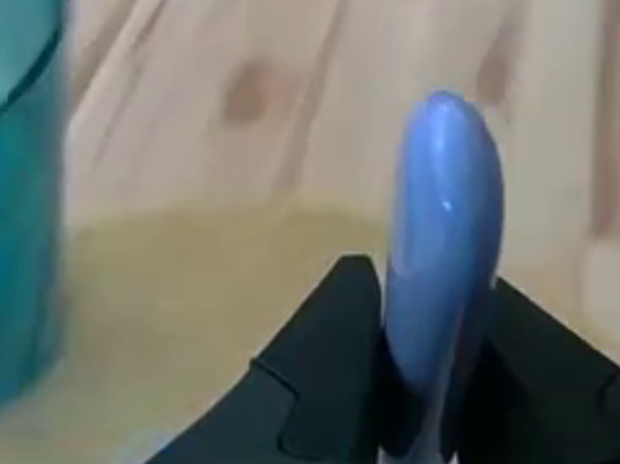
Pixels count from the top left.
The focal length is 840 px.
Given 80 centimetres, is the point at (112, 53) nearer the camera than that?
A. Yes B. No
A
For the log: distance between the lavender-blue utensil handle at (437, 206) and the point at (40, 107)?
A. 5.6 centimetres B. 8.3 centimetres C. 12.2 centimetres D. 18.0 centimetres
C
Guess how far the point at (434, 416) is from the lens.
A. 15.9 centimetres B. 4.8 centimetres C. 28.7 centimetres D. 8.8 centimetres
D
The point at (40, 107) is it farther from camera than the lavender-blue utensil handle at (437, 206)?
A. No B. Yes
B
For this image, determine the depth of the point at (214, 112).
A. 70.9 centimetres B. 9.8 centimetres C. 36.6 centimetres D. 18.9 centimetres
C
is the point at (447, 58) nearer to camera compared to the point at (343, 421)
A. Yes B. No
B
